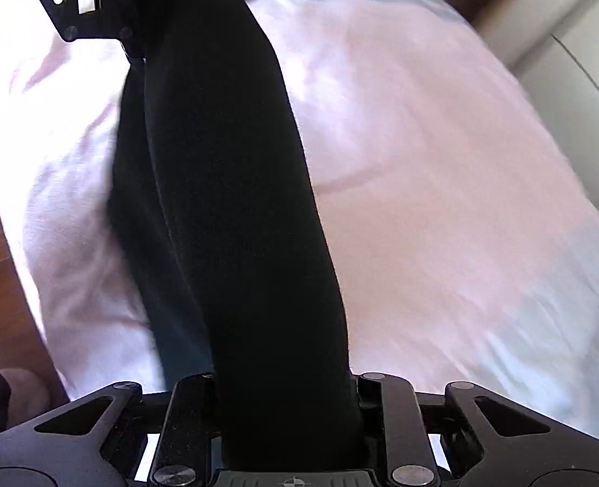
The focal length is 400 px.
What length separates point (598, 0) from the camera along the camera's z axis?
132.5 centimetres

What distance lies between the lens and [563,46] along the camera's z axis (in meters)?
1.589

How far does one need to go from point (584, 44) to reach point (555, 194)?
127.0 cm

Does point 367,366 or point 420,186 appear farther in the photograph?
point 420,186

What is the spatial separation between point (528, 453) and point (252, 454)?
56 millimetres

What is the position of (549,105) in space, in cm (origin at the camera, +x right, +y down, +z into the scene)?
(132.8, -75.3, 178.5)

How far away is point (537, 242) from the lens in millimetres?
781

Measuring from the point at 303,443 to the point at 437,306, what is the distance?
51.7 centimetres

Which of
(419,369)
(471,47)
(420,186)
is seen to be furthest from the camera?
(471,47)

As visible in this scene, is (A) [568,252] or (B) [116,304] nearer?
(B) [116,304]

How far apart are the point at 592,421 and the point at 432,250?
51.8 cm

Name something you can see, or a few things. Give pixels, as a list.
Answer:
- garment [229,189]

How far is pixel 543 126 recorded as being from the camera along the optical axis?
1.165m

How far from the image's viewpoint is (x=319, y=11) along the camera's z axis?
0.796 metres

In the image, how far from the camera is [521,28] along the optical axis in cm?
170.0

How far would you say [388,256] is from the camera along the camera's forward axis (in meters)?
0.551

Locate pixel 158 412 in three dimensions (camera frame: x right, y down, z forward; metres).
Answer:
(-0.031, 0.036, 0.079)

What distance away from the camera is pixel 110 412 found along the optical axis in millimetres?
71
